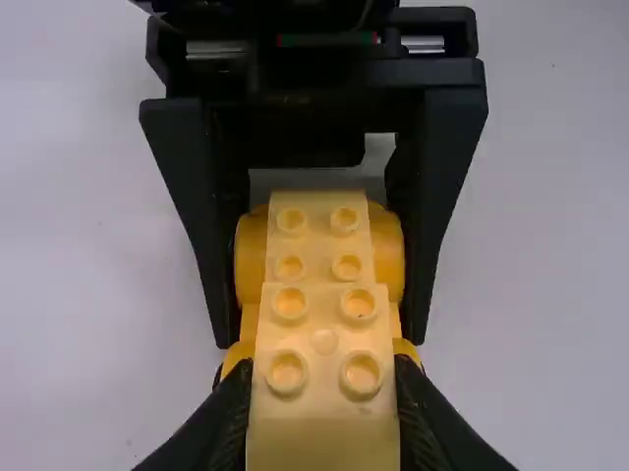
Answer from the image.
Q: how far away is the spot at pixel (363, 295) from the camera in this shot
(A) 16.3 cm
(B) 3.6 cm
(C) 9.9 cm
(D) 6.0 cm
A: C
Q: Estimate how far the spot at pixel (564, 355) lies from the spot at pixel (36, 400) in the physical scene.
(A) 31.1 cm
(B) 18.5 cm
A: B
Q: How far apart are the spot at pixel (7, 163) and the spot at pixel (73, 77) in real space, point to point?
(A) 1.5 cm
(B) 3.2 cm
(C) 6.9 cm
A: C
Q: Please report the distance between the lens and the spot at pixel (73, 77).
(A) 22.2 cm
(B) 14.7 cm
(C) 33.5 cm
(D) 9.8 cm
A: A
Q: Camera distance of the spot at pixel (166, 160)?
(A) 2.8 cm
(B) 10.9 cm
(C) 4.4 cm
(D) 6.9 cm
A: B
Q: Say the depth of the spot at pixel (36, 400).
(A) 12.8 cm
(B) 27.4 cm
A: A
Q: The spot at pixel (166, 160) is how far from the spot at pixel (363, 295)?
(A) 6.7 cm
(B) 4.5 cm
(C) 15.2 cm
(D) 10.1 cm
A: A
